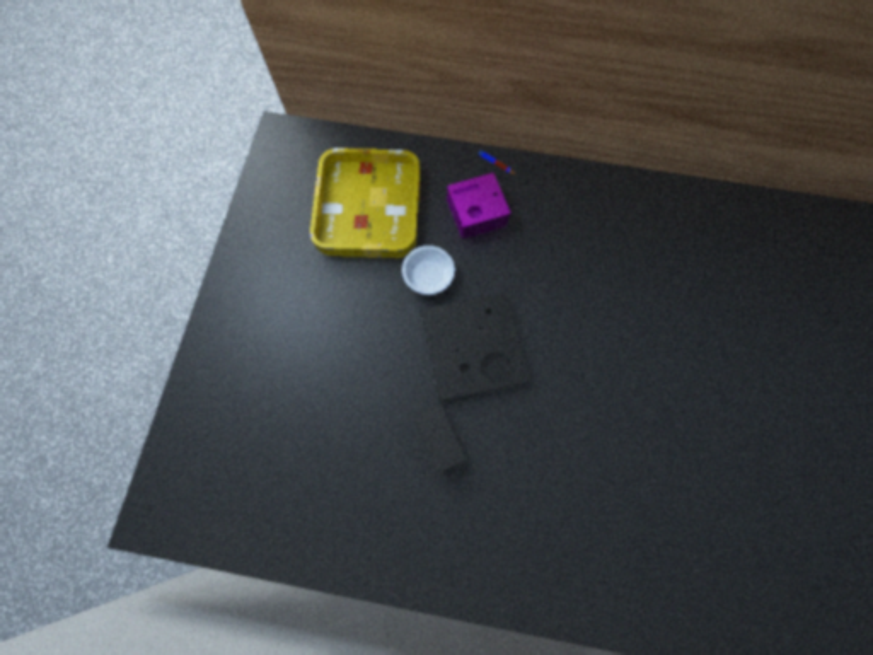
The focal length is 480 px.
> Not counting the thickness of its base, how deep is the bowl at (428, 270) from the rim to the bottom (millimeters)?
22
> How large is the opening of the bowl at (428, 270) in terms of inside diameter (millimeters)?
83
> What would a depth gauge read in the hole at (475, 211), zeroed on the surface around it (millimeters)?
17
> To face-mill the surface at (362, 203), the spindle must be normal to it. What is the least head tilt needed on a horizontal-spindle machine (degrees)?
90
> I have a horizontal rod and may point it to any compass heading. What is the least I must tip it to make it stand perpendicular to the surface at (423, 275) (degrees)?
88
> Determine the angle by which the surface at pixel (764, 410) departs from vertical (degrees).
90
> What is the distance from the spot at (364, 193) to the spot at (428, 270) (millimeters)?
205
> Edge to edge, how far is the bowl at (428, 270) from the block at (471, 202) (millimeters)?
51
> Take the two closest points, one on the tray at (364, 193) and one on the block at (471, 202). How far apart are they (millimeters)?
55
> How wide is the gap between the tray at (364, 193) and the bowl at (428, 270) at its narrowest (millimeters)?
10
